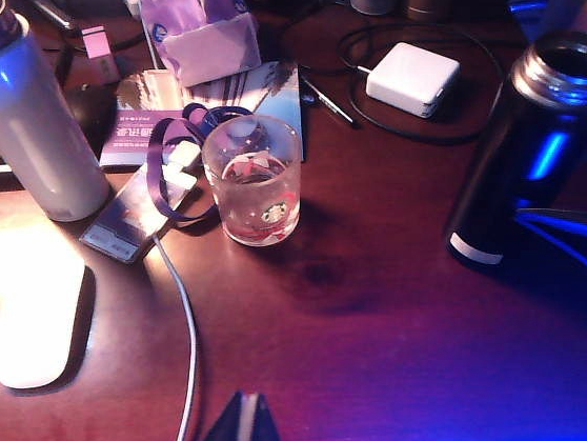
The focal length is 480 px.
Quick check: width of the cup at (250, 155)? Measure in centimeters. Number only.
7.2
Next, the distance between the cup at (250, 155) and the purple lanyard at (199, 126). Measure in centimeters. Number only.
13.4
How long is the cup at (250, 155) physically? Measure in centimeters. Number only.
11.3
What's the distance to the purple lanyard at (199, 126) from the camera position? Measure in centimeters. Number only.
49.6
